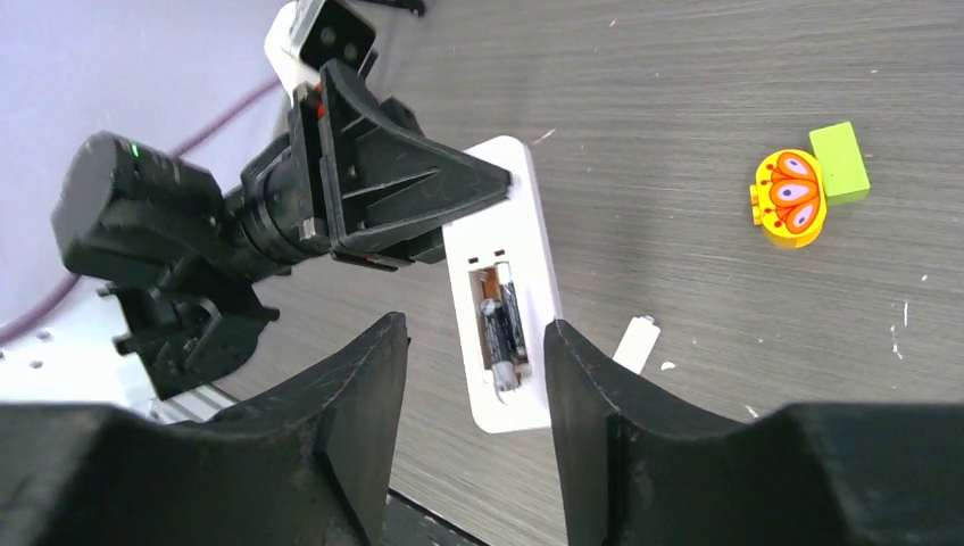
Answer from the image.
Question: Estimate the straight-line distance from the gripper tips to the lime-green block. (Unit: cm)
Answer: 31.8

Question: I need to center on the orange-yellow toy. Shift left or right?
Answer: right

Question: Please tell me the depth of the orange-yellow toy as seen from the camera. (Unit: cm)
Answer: 33.3

